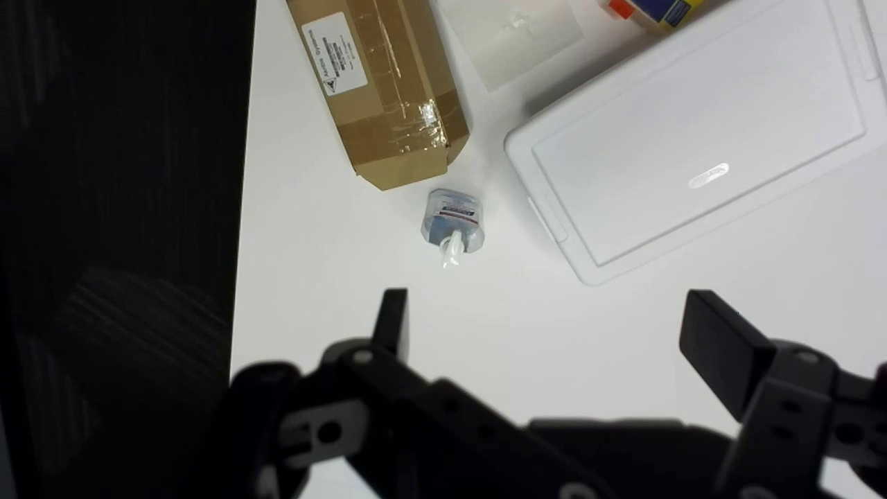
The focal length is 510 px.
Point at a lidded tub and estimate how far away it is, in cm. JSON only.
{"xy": [694, 139], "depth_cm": 50.8}
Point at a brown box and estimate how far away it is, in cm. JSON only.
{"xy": [388, 75], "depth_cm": 54.8}
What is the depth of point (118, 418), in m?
1.825
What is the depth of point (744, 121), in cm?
49.9
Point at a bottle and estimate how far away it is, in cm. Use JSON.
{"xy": [453, 218], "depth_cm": 56.7}
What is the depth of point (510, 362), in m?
0.765
